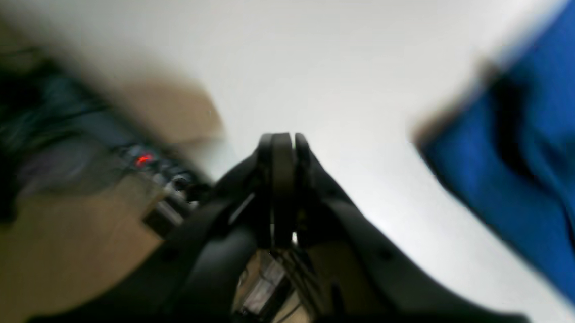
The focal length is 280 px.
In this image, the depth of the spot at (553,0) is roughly 0.199 meters.
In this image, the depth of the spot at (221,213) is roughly 0.077 meters.
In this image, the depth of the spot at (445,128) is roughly 0.182 meters.
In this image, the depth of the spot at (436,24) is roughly 0.178 meters.
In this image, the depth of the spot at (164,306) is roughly 0.050 meters.
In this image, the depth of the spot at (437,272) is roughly 0.183 meters.
